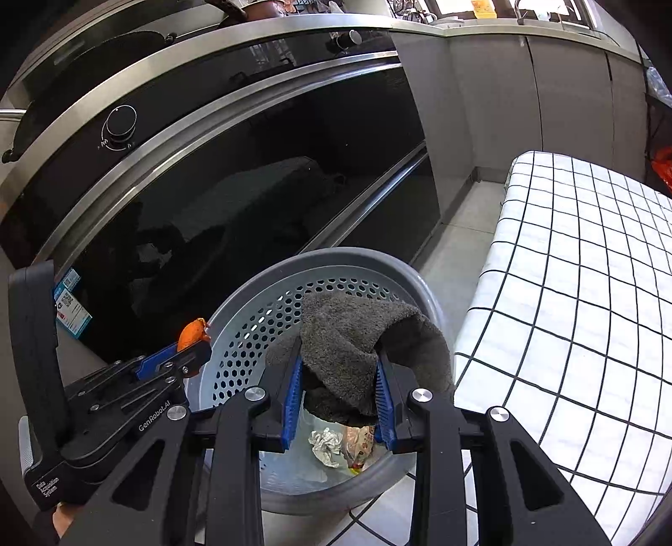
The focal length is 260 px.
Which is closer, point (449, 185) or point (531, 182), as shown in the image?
point (531, 182)

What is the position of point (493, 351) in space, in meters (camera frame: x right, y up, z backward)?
(0.118, -0.049, -0.165)

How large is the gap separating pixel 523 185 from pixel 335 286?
0.312m

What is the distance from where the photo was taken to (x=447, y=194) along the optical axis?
85.7cm

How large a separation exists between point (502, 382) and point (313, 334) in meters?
0.141

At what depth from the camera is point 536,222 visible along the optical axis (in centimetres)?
23.1

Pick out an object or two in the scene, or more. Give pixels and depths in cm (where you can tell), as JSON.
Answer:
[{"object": "wrapper", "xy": [357, 441], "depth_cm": 32.4}, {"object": "peel", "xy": [192, 332], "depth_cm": 18.0}, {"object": "dark grey cloth", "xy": [353, 345], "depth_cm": 10.6}, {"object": "white checked cloth", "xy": [588, 294]}]

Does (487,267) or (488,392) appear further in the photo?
(487,267)

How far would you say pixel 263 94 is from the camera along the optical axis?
1.014ft

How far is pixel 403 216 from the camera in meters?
0.672

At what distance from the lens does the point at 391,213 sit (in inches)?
24.62

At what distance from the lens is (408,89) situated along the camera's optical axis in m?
0.538

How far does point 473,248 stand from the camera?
0.825 meters

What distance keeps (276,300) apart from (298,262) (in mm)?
60

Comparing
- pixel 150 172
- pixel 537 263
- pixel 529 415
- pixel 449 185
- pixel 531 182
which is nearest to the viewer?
pixel 529 415

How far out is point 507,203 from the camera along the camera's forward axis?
10.80 inches

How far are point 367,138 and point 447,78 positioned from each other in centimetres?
61.4

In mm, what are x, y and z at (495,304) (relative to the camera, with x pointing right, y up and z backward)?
(133, -15, -189)
